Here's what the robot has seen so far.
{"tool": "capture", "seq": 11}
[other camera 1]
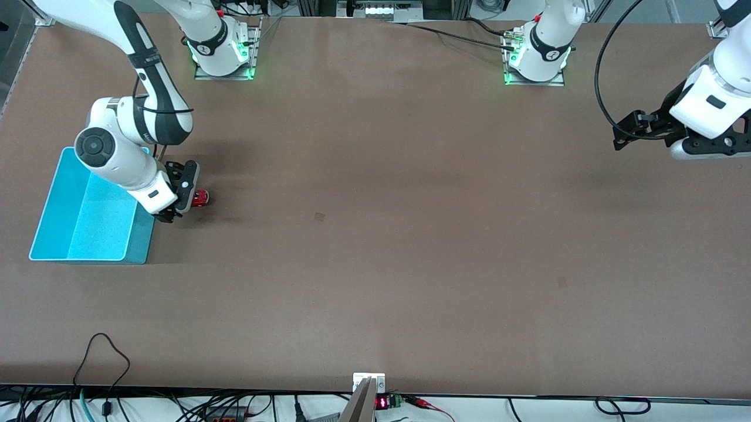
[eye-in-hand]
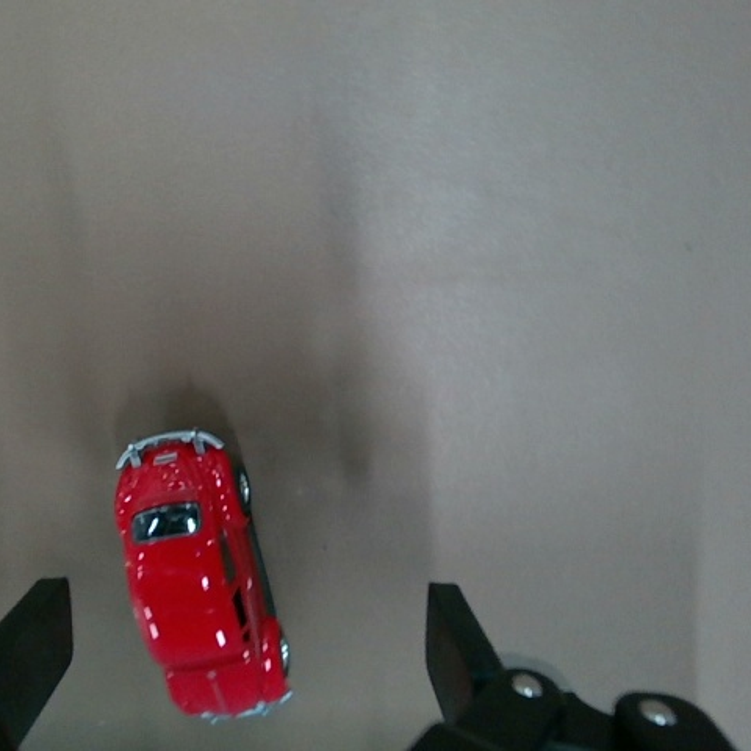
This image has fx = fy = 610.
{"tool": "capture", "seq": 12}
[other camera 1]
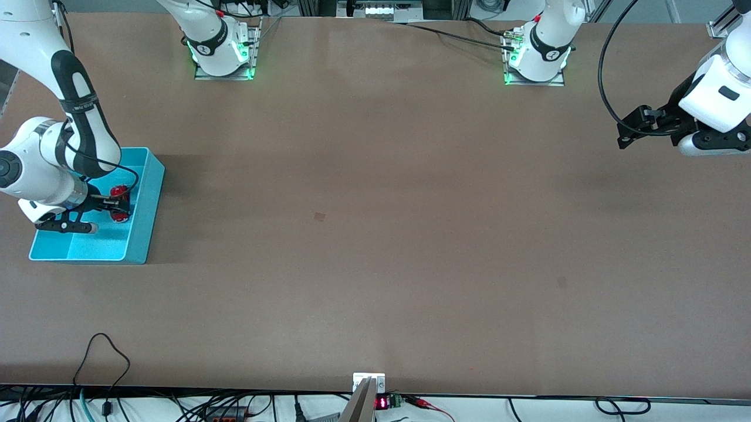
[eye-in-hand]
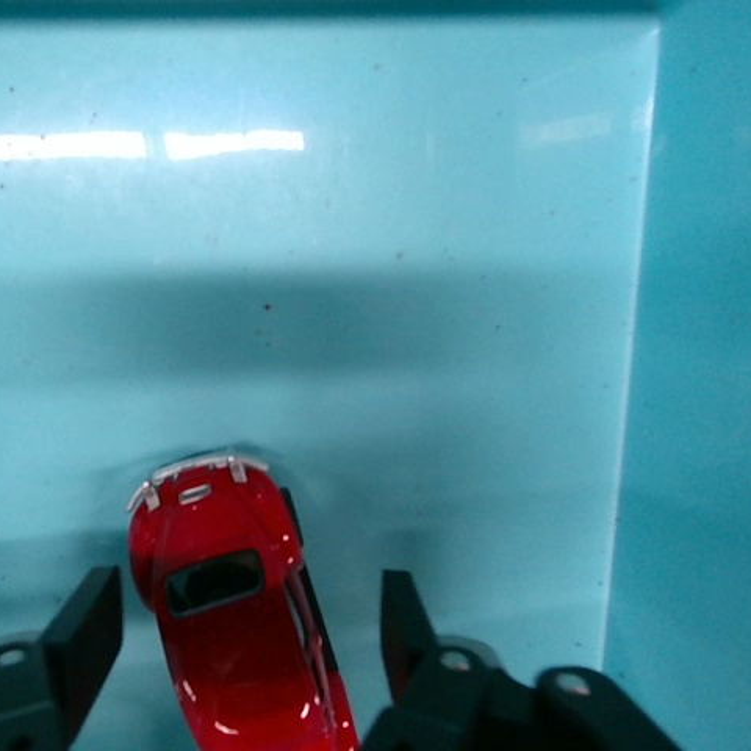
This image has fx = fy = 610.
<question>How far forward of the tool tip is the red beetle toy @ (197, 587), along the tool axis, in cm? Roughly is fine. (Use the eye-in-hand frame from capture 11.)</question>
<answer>approx. 3 cm</answer>
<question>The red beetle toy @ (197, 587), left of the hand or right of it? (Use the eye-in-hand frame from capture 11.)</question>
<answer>left</answer>
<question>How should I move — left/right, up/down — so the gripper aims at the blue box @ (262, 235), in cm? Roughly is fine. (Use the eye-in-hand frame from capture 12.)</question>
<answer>right by 0 cm / up by 10 cm</answer>
